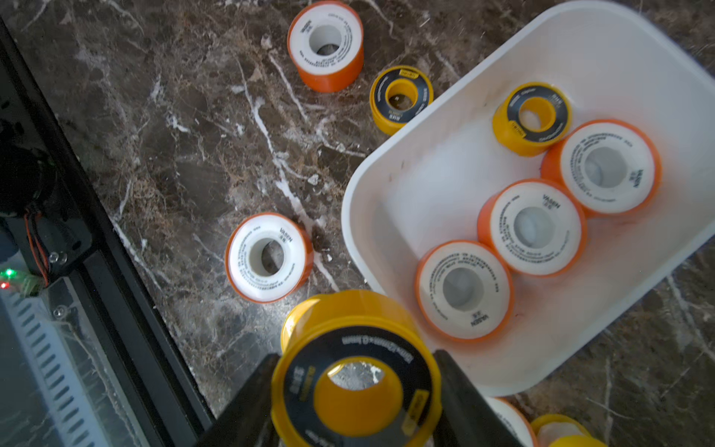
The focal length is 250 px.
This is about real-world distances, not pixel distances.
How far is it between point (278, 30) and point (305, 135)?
115 mm

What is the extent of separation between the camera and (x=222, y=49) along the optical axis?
26.9 centimetres

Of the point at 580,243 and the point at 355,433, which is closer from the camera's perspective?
the point at 355,433

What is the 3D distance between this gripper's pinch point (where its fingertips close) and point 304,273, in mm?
125

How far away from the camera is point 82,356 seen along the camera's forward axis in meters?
0.24

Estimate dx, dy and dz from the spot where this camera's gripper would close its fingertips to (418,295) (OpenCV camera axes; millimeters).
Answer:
(48, 3, 99)

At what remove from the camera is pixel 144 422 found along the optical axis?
0.23m

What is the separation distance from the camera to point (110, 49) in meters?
0.28

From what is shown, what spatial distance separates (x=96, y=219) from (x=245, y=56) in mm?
220

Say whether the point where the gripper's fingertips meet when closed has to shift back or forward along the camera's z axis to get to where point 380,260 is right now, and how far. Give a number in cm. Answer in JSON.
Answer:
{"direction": "forward", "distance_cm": 11.8}

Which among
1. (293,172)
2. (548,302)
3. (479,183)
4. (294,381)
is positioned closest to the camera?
(294,381)

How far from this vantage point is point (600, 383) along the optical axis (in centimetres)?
19.9

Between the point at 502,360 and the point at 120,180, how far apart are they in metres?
0.38

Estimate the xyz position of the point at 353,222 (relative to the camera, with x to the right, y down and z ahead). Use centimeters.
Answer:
(-0.2, 0.1, 17.3)

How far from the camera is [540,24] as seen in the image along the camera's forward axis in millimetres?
172

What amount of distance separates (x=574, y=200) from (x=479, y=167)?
73 millimetres

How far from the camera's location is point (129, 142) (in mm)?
266

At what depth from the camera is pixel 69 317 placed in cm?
24.1

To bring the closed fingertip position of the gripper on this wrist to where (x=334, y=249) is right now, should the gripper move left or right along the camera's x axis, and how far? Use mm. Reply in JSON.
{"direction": "left", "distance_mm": 20}

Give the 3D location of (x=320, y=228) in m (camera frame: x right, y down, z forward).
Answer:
(-0.034, 0.006, 0.235)

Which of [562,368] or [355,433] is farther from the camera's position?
[562,368]

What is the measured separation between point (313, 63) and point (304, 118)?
0.151ft

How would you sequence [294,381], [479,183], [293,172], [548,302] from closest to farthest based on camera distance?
[294,381] → [548,302] → [479,183] → [293,172]

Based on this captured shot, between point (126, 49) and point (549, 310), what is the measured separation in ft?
1.55

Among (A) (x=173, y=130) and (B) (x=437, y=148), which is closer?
(B) (x=437, y=148)

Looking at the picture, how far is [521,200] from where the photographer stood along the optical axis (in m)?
0.20

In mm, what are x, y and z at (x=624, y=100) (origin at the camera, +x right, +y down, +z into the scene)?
(212, -89, 197)
